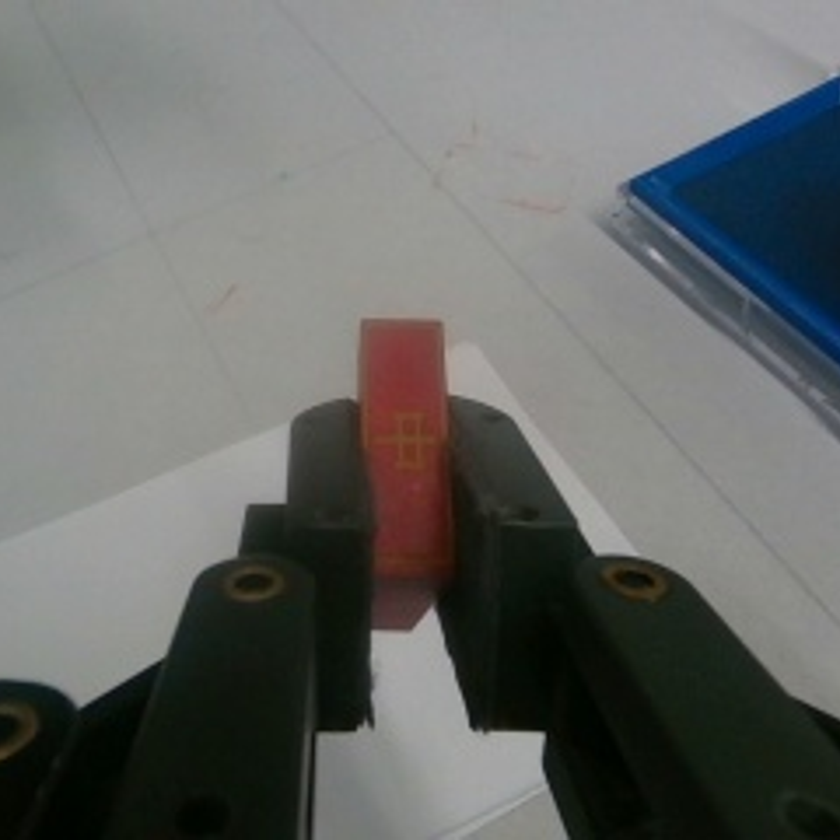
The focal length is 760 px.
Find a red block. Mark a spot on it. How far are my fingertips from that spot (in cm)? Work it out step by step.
Where the fingertips would meet: at (387, 463), depth ≈ 11.2 cm
Red block: at (404, 449), depth ≈ 9.4 cm
Ahead = object depth - fingertip depth = 9.4 - 11.2 = -1.8 cm
Right of the fingertips ≈ 0.1 cm
Down from the fingertips ≈ -0.3 cm
Total distance = sqrt(ahead^2 + right^2 + down^2) = sqrt((-1.8)^2 + 0.1^2 + (-0.3)^2) = 1.8 cm
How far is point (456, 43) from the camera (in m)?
0.292
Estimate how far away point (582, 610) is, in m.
0.068
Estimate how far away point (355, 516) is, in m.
0.079
